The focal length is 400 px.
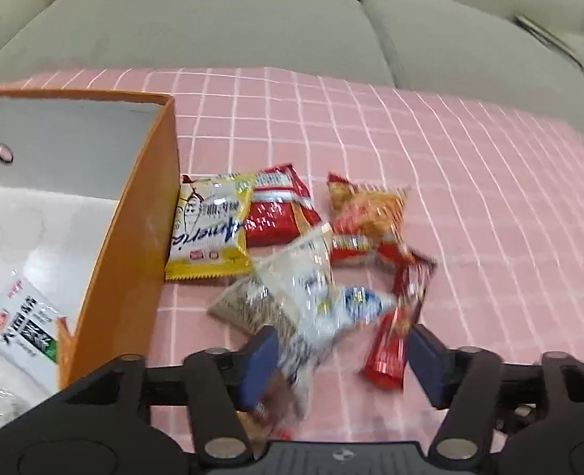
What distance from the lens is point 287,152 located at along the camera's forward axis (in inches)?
15.49

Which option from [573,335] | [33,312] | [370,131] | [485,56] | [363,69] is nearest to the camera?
[33,312]

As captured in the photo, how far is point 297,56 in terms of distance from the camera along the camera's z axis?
0.55 meters

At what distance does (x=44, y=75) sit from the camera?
44.7 cm

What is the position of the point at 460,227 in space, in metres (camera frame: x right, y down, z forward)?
(0.168, -0.010, 0.370)

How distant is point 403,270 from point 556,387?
0.25 meters

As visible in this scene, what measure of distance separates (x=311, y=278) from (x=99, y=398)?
0.555 feet

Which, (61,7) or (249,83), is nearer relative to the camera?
(249,83)

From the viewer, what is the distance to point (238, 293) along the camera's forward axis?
252 mm

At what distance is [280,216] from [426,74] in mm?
439

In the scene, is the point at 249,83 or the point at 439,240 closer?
the point at 439,240

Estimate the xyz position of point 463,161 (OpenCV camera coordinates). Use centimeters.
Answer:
(20.6, -9.4, 44.0)

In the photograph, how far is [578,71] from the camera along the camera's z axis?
836 mm

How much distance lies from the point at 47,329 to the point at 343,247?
0.765 ft

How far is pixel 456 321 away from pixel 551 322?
112mm

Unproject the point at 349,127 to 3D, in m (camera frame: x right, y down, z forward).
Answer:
(0.064, -0.128, 0.443)

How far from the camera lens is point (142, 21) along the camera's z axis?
0.55m

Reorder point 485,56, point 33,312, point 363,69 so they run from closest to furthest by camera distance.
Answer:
point 33,312, point 363,69, point 485,56

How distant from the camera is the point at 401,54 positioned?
616mm

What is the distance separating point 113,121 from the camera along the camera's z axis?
0.844ft

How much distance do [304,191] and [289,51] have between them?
0.31 m

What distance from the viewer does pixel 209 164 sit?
14.51 inches
